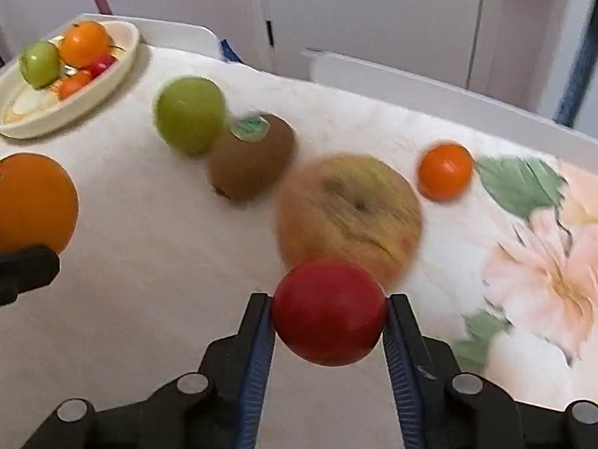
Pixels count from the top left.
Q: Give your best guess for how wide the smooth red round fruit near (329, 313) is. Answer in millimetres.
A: About 33 millimetres
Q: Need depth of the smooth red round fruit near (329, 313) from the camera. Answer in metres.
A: About 0.11 metres
